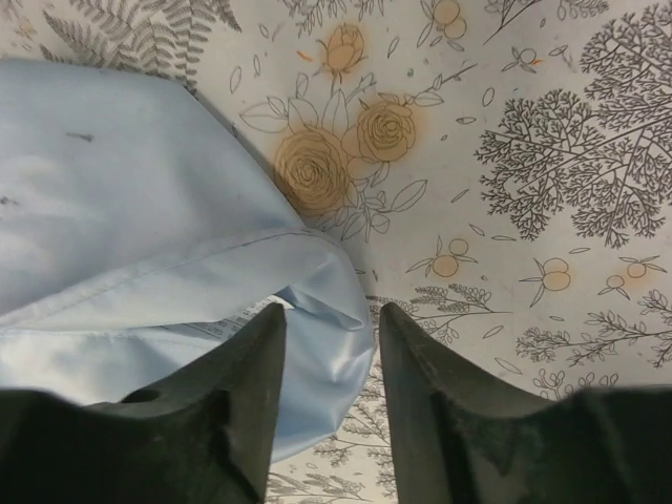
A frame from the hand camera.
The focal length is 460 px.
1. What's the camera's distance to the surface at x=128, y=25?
About 22.8 centimetres.
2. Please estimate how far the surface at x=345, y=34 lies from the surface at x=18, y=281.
Looks like 20.4 centimetres.
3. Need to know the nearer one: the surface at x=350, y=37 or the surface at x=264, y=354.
The surface at x=264, y=354 is closer to the camera.
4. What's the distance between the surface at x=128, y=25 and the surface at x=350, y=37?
It's about 11.8 centimetres.
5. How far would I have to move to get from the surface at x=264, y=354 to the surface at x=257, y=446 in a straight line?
2.0 centimetres
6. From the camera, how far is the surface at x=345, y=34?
19.6 centimetres from the camera.
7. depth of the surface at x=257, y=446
Approximately 9.8 centimetres.
